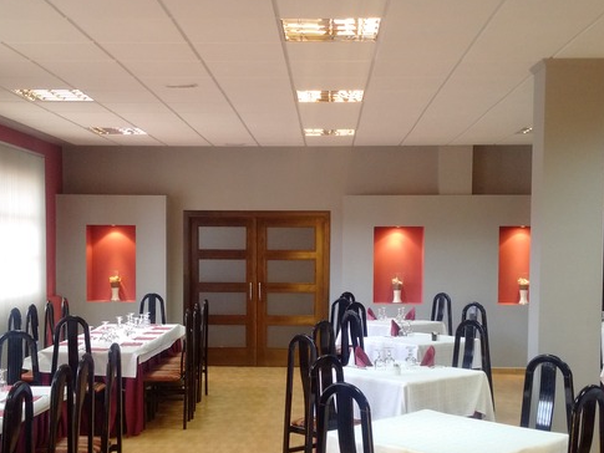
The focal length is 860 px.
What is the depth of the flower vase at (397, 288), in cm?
1122.7
